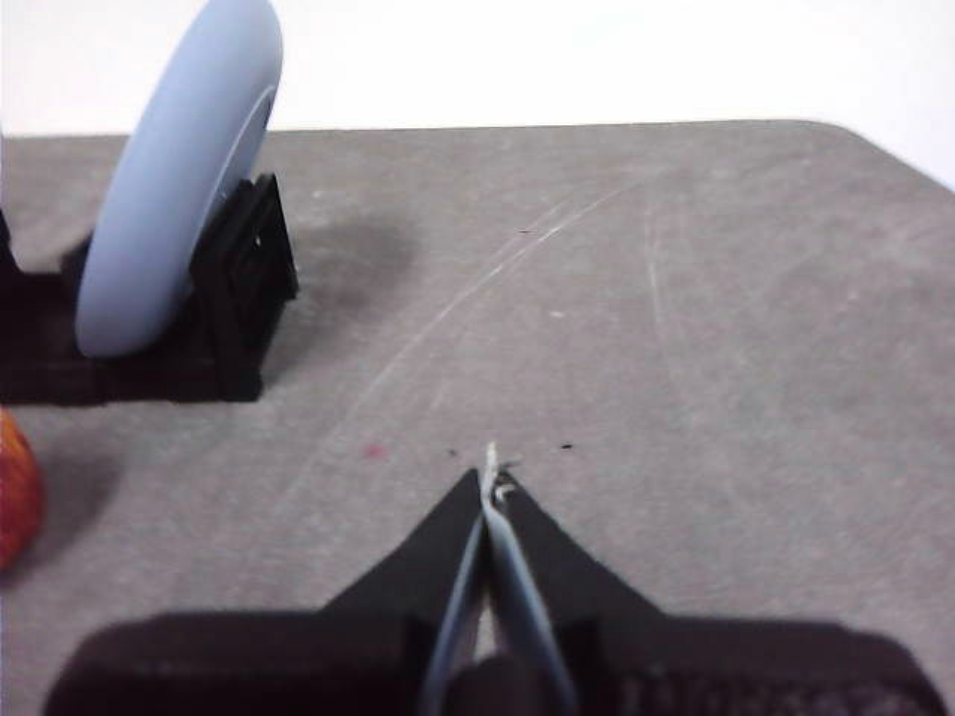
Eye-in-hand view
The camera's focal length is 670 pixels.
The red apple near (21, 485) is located 0.210 metres from the end effector's fingertips.
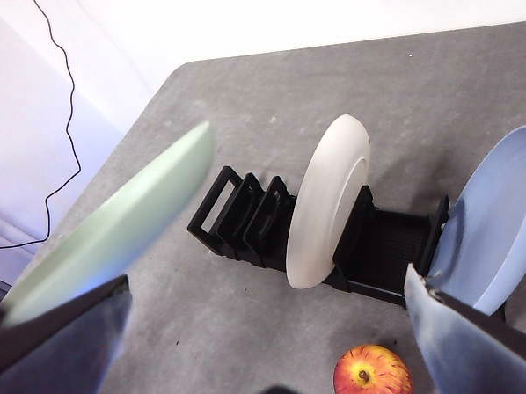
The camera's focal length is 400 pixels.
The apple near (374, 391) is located 0.283 metres from the end effector's fingertips.
